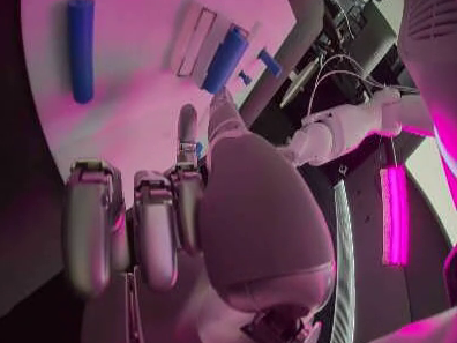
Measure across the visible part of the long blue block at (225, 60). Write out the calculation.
True size ≈ 2.4 cm
Edge pixels: (215, 54), (236, 66)
Apparent size = √((236 − 215)² + (66 − 54)²) = 24 px
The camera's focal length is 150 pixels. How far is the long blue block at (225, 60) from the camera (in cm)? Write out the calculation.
Distance = focal length × true size / apparent size = 150 × 2.4 / 24 = 15.0 cm
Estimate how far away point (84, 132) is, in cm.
10.5
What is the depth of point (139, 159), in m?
0.209
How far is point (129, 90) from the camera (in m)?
0.118
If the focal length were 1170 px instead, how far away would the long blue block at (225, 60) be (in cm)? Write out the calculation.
Distance = focal length × true size / apparent size = 1170 × 2.4 / 24 = 117.0 cm
